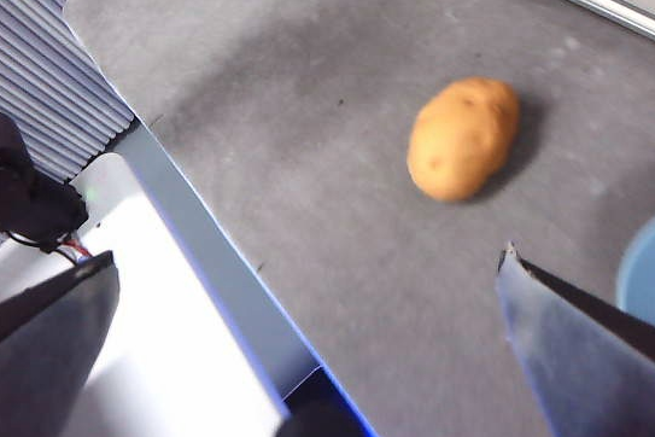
The lateral shift required before the jaws line up with the tan potato near (465, 130) is 4.1 in right.
I need to move sideways to line up with the blue bowl near (653, 269), and the move is 7.4 in right.
On the wrist cam picture, the blue bowl near (653, 269) is away from where the fingers aim, vertically, by 3.6 in down.
Ignoring sideways offset, the tan potato near (465, 130) is ahead of the fingertips along the gripper's axis by 9.0 in.
Looking down the gripper's axis, the fingertips are behind the blue bowl near (653, 269) by 5.6 in.
